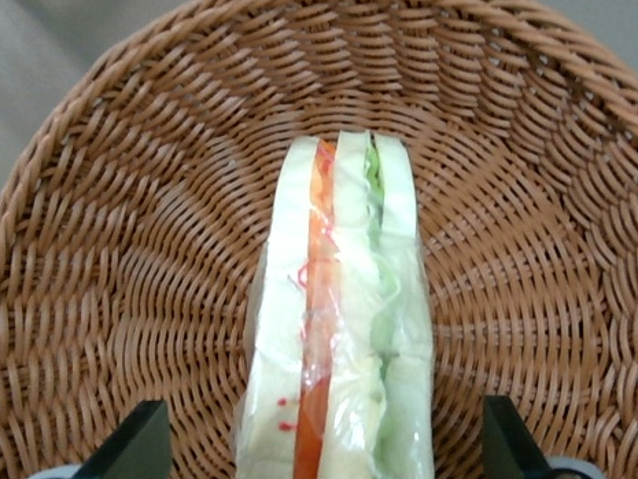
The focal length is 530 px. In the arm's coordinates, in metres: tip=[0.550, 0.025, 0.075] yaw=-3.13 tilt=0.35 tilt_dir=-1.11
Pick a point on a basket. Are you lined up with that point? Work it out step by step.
Basket: at (579, 217)
Spot straight below the gripper: (322, 381)
Error right in the picture ≈ 0.094 m
Error up in the picture ≈ 0.056 m
Picture right, in the arm's axes = (cos(yaw), sin(yaw)) = (cos(-3.13), sin(-3.13)) = (-1.000, -0.012)
Picture up, in the arm's axes = (-sin(yaw), cos(yaw)) = (0.012, -1.000)
Move = error right × picture right + error up × picture up = 0.094 × (-1.000, -0.012) + 0.056 × (0.012, -1.000) = (-0.093, -0.057) m
Goal = tip + move = (0.550, 0.025) + (-0.093, -0.057) = (0.457, -0.032) m
Distance to move = √((-0.093)² + (-0.057)²) = 0.109 m
Lined up (within 0.02 m)? 0.109 ≥ 0.02, so no
